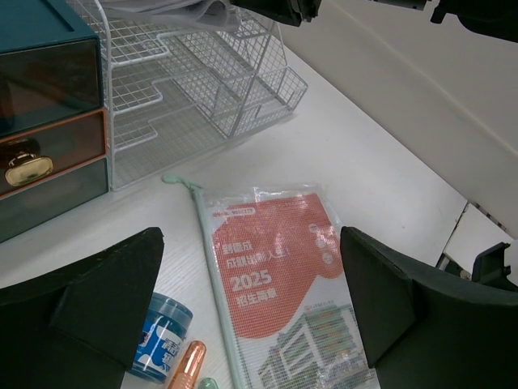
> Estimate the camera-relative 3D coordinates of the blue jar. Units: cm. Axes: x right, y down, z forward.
(-9.5, 12.2, 31.9)
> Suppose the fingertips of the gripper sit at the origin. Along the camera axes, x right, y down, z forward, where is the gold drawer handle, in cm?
(-20.8, -4.4, 13.7)
